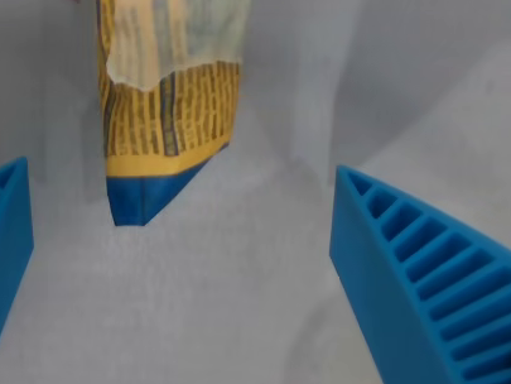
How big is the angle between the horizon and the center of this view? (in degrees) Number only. 63
